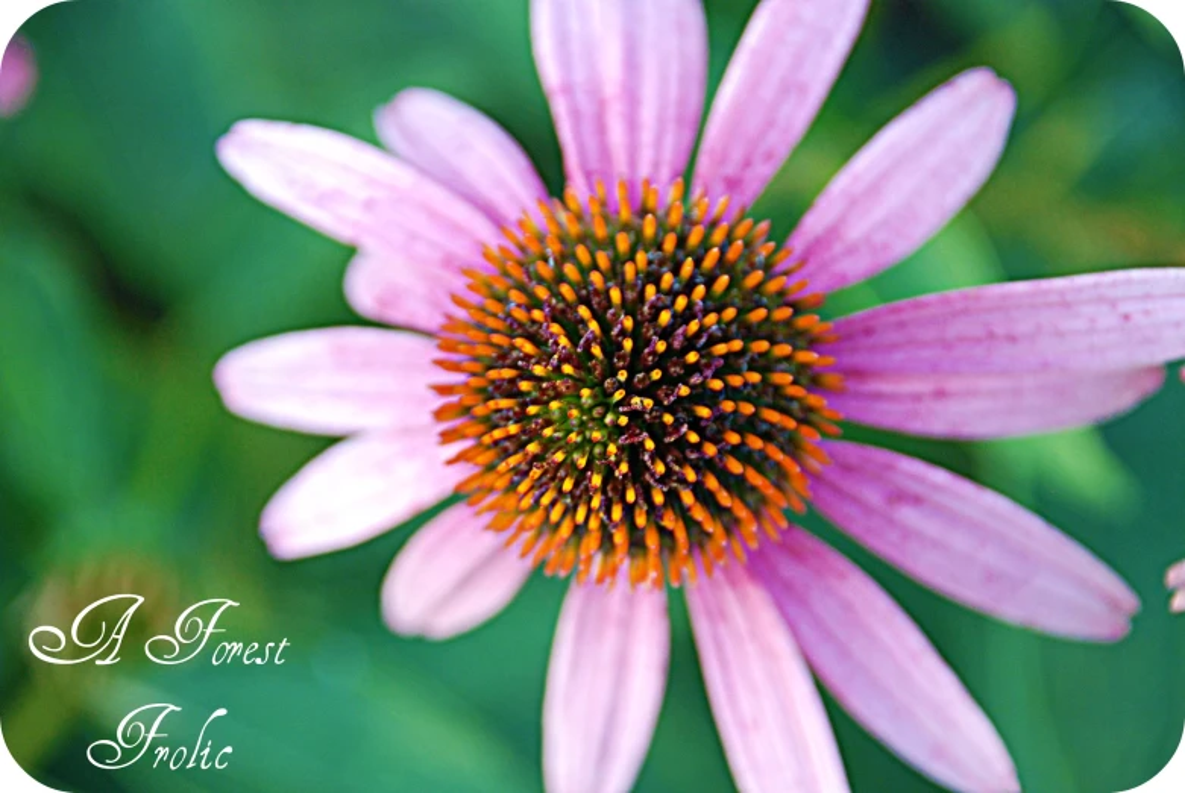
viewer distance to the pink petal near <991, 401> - 10.3 cm.
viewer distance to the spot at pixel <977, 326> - 10.1 cm.
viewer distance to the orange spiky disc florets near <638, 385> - 9.6 cm.
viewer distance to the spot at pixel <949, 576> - 10.5 cm.
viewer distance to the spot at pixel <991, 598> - 10.4 cm.
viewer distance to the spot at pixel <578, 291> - 9.9 cm.
